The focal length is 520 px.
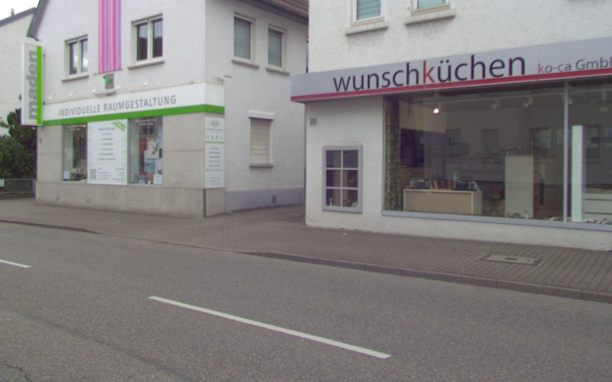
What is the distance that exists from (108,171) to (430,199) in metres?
11.1

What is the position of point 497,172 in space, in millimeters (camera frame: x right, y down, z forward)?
(4893, -489, 13979)

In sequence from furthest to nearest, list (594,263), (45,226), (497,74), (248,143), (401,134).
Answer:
1. (248,143)
2. (45,226)
3. (401,134)
4. (497,74)
5. (594,263)

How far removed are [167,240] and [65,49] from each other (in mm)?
11695

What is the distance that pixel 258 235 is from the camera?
11754 millimetres

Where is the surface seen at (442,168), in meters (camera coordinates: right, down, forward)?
(3.73, -0.62, 14.82)

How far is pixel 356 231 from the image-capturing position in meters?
11.8

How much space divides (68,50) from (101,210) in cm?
646

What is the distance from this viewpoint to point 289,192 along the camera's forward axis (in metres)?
18.1

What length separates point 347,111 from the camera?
39.6 feet

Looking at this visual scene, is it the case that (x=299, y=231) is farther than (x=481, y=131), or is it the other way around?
(x=481, y=131)

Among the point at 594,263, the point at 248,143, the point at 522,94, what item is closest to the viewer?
the point at 594,263

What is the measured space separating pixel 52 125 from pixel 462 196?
15657mm

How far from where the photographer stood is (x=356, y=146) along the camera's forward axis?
12.0 m

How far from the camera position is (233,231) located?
1233cm

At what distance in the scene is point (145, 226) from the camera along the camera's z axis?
13.4 meters

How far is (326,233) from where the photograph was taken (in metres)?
11.7

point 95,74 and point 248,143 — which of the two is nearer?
point 248,143

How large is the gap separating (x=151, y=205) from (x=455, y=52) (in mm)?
10001

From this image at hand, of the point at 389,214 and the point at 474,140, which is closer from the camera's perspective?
the point at 389,214

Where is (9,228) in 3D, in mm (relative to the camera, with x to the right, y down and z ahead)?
(-8043, 994, 13673)

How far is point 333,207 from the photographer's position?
1239cm

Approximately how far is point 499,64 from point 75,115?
14.8 metres
